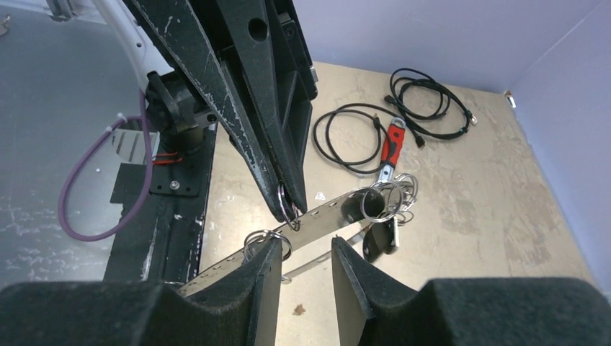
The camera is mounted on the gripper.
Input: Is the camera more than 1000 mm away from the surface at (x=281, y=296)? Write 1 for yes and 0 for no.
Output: 0
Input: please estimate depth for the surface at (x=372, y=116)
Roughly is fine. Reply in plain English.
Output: About 655 mm.
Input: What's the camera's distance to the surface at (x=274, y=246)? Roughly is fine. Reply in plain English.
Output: Depth: 123 mm.
